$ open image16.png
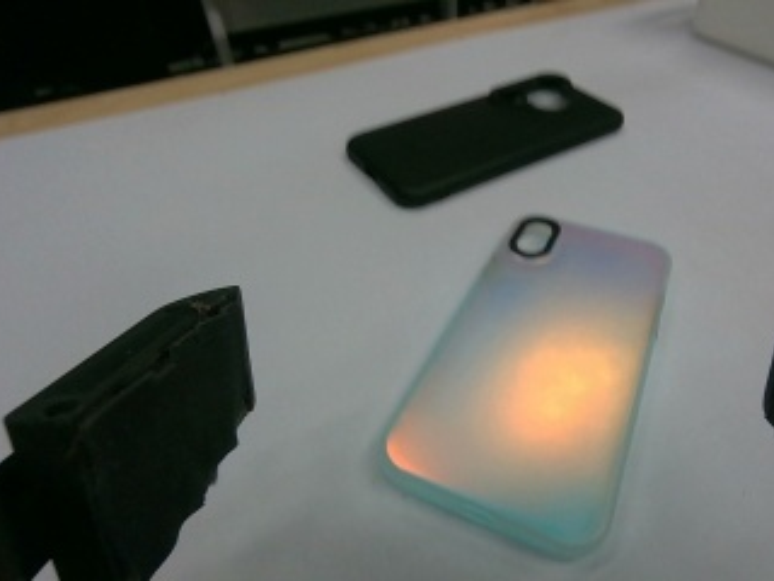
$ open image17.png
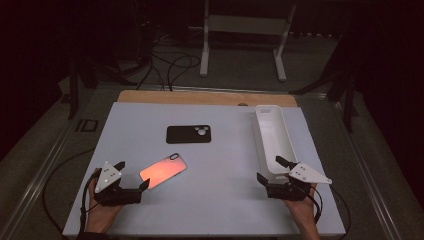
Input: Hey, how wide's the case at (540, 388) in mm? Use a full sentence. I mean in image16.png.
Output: The case at (540, 388) is approximately 77 millimetres in width.
